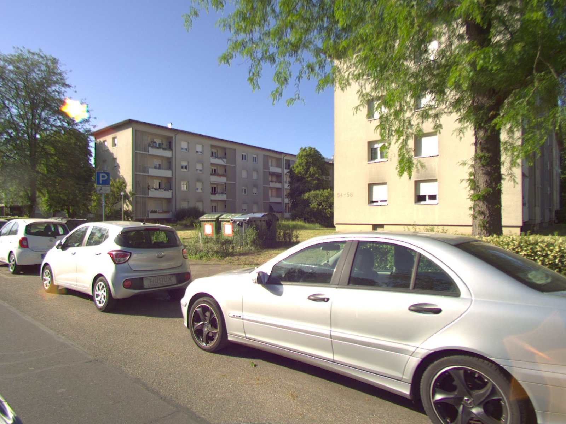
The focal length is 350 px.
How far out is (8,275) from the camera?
935cm

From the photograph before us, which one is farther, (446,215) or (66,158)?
(66,158)

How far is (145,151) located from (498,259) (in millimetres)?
47001

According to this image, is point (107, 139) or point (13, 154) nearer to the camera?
point (13, 154)

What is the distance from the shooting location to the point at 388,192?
22902 mm

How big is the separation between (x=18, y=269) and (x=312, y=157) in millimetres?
47571

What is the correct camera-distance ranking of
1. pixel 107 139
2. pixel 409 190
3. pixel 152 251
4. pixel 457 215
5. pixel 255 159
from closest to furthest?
pixel 152 251 < pixel 457 215 < pixel 409 190 < pixel 107 139 < pixel 255 159

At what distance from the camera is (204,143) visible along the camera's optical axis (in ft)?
171

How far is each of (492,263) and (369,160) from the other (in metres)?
22.1

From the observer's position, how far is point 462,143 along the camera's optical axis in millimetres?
20323

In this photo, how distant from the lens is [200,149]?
51763 mm

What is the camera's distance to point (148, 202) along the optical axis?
46.2m

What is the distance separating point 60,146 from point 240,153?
28081mm

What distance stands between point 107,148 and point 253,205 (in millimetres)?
24431

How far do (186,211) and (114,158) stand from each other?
459 inches

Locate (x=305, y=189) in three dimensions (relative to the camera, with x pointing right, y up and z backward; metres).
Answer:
(3.22, 3.20, -52.16)

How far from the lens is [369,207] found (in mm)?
23672

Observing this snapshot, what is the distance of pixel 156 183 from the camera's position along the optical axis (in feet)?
156

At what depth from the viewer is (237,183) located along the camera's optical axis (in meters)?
57.5

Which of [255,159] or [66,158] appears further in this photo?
[255,159]

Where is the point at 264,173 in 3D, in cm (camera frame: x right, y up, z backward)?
(-346, 669, -6311)

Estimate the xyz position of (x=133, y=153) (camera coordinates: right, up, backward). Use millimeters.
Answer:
(-18755, 7197, -43088)

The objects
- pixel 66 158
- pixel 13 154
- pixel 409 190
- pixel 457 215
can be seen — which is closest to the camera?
pixel 457 215
